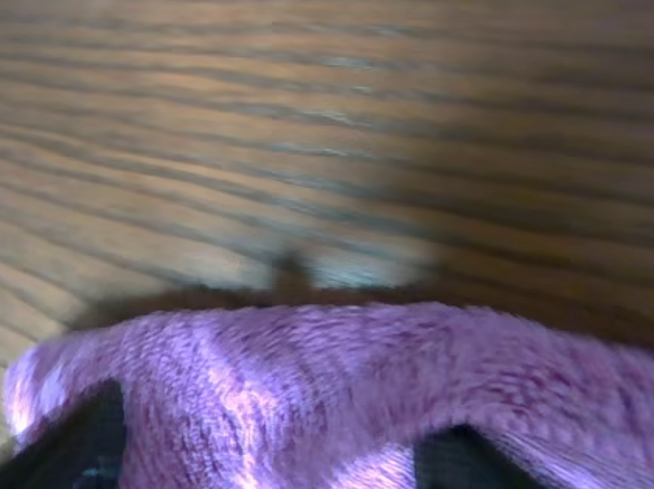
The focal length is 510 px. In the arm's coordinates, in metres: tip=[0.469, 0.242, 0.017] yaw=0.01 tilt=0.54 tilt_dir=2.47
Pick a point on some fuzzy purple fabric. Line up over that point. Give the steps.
Fuzzy purple fabric: pixel (283, 398)
Spot straight below the gripper: (298, 389)
Gap right in the image ≈ -0.003 m
Gap up in the image ≈ -0.002 m
Image right, in the arm's axes = (cos(yaw), sin(yaw)) = (cos(0.01), sin(0.01)) = (1.000, 0.010)
Image up, in the arm's axes = (-sin(yaw), cos(yaw)) = (-0.010, 1.000)
Move = gap right × image right + gap up × image up = -0.003 × (1.000, 0.010) + (-0.002) × (-0.010, 1.000) = (-0.003, -0.002) m
New position = tip + move = (0.469, 0.242) + (-0.003, -0.002) = (0.466, 0.240) m
Distance to move = √((-0.003)² + (-0.002)²) = 0.004 m
Lined up already (within 0.02 m)? 0.004 < 0.02, so yes
